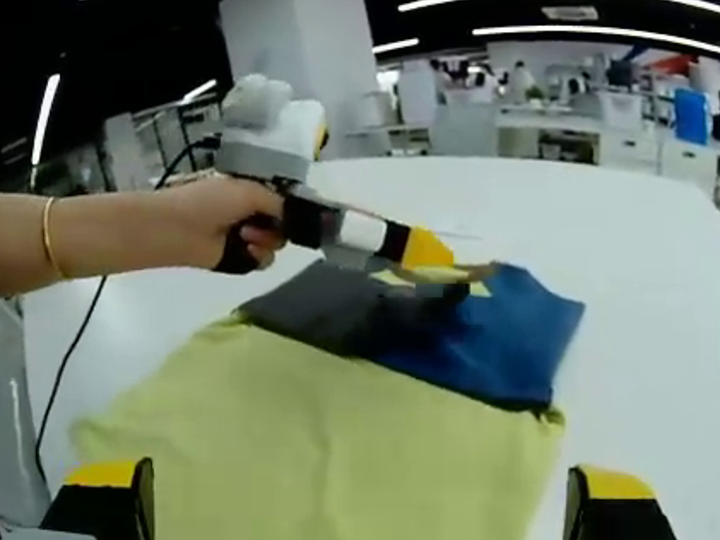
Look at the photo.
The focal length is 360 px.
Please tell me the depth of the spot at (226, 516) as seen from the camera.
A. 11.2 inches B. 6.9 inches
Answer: B. 6.9 inches
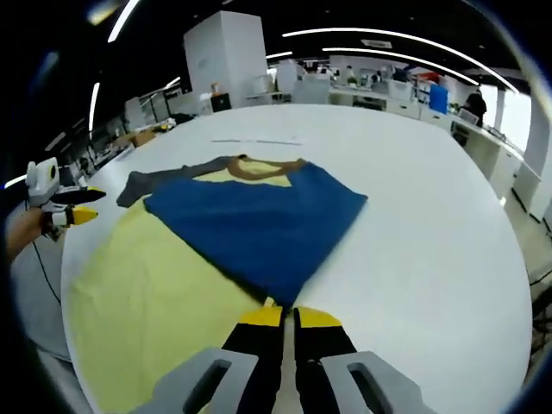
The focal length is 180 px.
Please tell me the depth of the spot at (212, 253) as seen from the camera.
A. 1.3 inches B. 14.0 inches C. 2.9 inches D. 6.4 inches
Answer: D. 6.4 inches
